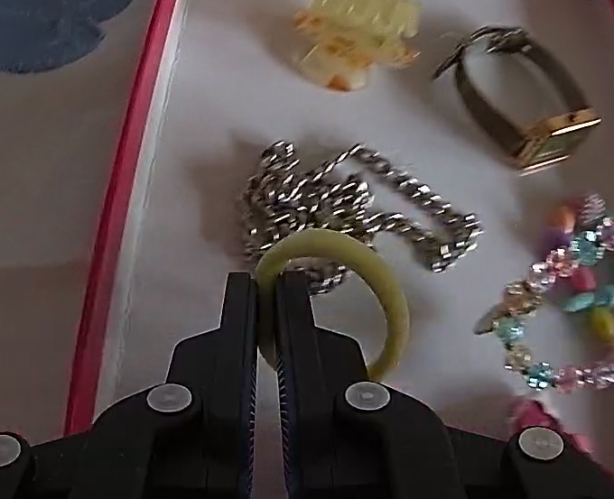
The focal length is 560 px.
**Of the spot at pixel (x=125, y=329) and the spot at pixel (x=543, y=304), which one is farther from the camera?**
the spot at pixel (x=543, y=304)

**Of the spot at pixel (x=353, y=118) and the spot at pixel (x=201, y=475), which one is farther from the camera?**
the spot at pixel (x=353, y=118)

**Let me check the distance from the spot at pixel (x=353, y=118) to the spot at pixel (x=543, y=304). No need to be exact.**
9 cm

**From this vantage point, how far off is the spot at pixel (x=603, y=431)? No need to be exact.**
16 cm

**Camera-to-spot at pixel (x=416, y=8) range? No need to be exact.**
17 cm

